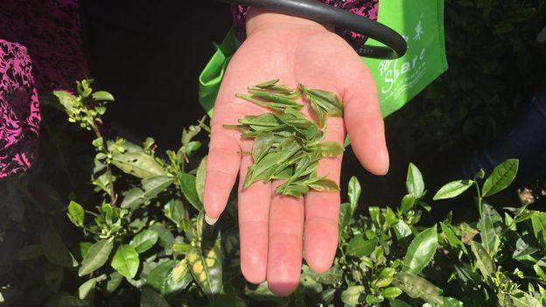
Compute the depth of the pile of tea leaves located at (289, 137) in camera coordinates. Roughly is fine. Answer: 41 centimeters.
